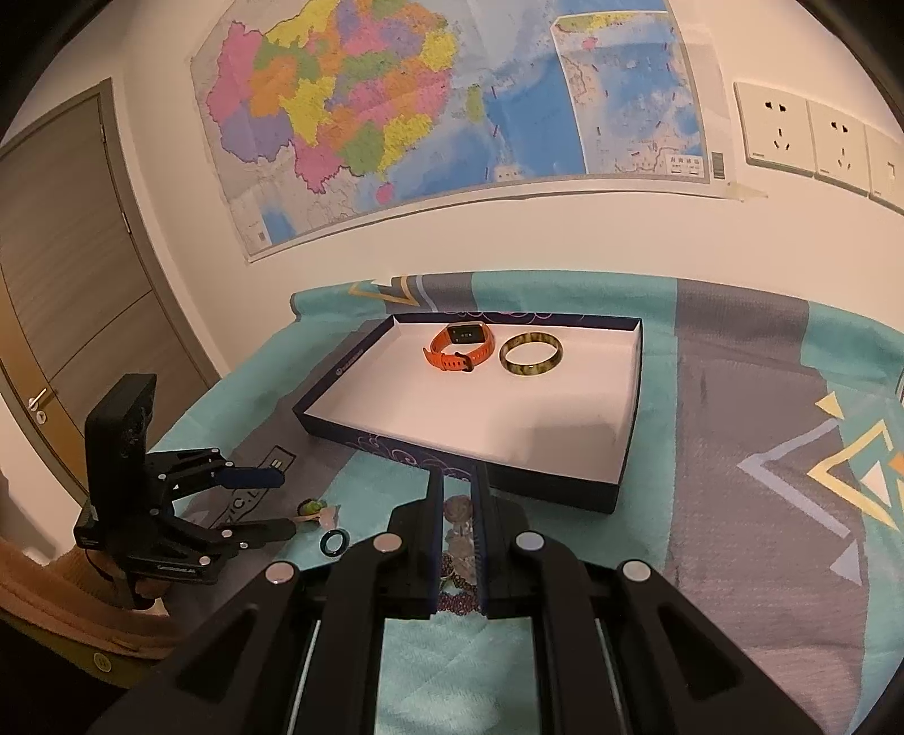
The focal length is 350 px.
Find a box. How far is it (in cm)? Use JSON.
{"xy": [551, 437], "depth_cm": 24.9}
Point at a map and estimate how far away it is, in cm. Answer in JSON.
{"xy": [340, 111], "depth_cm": 35.8}
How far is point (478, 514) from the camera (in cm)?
9.4
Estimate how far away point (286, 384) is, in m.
0.432
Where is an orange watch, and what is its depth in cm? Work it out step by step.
Pixel: (469, 333)
Edge pixels: (435, 367), (487, 326)
Span in the image = sqrt((487 - 435)**2 + (367 - 326)**2) = 66 px
Actual span ~ 7.1 cm
Distance = focal length * actual span / span in the image = 350 * 7.1 / 66 = 37.7 cm
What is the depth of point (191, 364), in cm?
119.4
